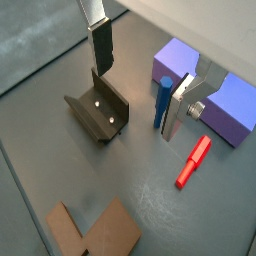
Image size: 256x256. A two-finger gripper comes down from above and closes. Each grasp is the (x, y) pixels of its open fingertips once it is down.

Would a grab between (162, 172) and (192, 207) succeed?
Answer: No

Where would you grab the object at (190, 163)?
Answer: [[183, 154], [202, 173]]

